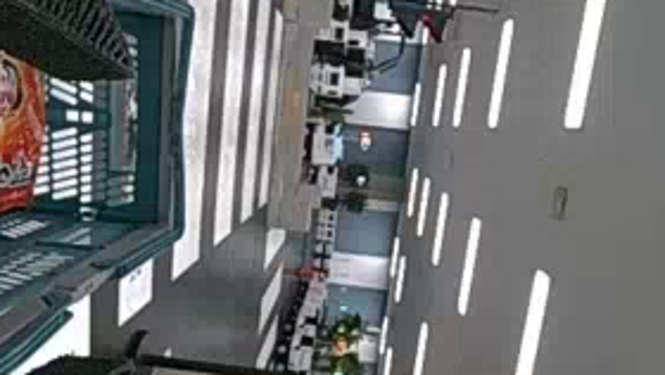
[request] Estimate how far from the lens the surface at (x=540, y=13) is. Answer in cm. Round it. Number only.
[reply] 527
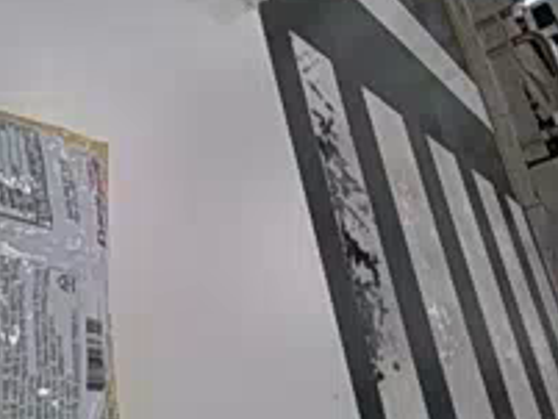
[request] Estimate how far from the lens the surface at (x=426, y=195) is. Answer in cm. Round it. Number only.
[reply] 376
